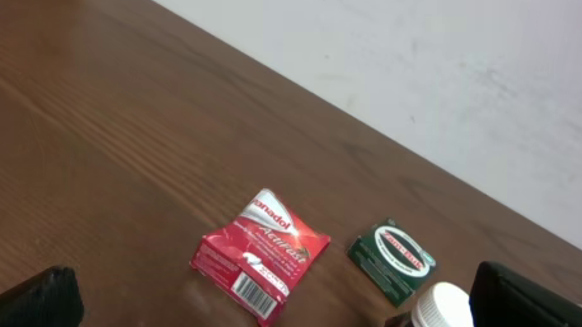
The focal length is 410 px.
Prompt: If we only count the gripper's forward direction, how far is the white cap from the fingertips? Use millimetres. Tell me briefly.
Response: 73 millimetres in the pointing direction.

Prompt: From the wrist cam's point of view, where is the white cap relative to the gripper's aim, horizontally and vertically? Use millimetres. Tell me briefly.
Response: Move the gripper 88 millimetres right and 94 millimetres down.

